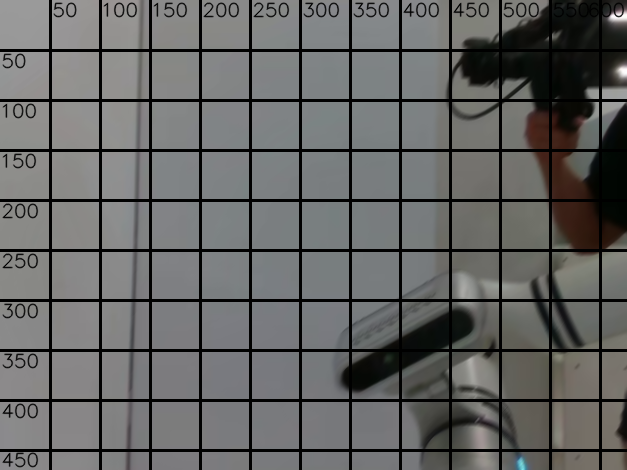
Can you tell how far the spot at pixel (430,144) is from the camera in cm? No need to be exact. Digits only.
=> 80
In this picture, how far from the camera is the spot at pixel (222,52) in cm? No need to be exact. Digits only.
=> 82
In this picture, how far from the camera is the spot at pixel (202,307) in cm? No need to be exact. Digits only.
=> 81
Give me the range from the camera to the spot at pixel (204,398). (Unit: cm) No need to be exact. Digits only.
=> 81
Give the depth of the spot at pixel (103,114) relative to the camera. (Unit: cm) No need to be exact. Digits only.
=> 73
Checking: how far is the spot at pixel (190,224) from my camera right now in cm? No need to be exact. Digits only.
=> 82
